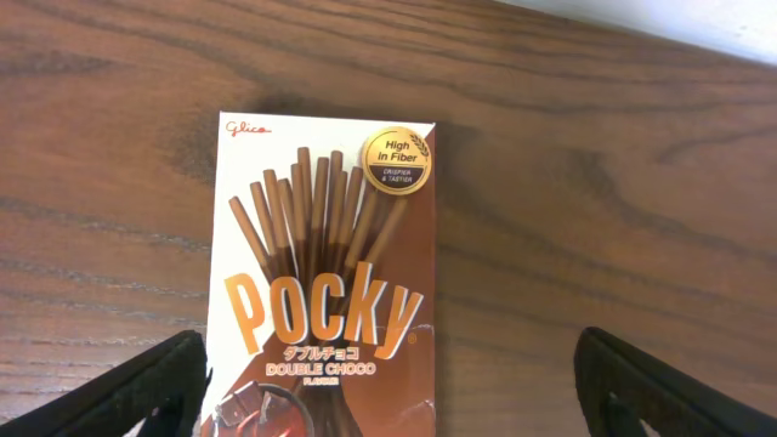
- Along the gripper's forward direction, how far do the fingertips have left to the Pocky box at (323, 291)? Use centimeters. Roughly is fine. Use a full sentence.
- In the pointing direction, the distance still to close between the jaws and the Pocky box at (323, 291) is 4cm.
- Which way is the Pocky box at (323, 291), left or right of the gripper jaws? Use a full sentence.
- To center on the Pocky box at (323, 291), the arm must translate left.
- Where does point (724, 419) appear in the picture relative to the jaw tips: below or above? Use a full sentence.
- Point (724, 419) appears below the jaw tips in the picture.
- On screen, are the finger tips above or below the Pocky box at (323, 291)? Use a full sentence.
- The finger tips appear below the Pocky box at (323, 291) in the picture.
